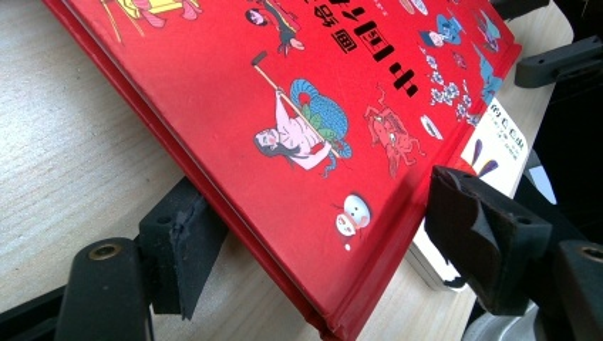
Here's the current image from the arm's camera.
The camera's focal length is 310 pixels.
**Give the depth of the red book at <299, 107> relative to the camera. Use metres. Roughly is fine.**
Maybe 0.09 metres.

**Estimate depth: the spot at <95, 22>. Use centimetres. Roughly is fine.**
Looks like 7 centimetres.

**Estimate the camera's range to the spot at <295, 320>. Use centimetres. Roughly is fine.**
It's about 11 centimetres away.

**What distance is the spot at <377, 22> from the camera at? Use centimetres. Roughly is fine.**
It's 13 centimetres away.

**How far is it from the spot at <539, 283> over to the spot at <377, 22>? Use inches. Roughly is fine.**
~4 inches

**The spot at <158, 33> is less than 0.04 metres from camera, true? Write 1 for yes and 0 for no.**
0

